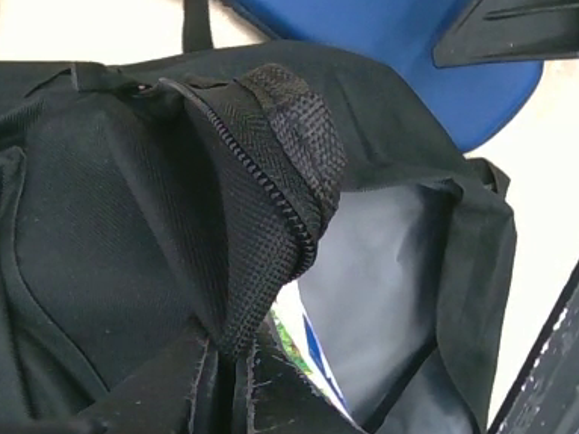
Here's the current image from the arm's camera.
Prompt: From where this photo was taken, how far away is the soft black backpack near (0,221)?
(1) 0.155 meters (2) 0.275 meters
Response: (2) 0.275 meters

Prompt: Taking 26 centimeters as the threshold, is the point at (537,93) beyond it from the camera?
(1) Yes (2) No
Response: (1) Yes

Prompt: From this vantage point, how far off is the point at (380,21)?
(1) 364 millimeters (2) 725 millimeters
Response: (1) 364 millimeters

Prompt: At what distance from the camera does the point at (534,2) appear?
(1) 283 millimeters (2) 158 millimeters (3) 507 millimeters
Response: (1) 283 millimeters

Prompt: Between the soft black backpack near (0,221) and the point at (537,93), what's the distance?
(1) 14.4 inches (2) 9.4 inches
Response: (1) 14.4 inches

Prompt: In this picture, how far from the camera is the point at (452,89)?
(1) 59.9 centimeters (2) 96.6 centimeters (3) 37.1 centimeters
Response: (3) 37.1 centimeters

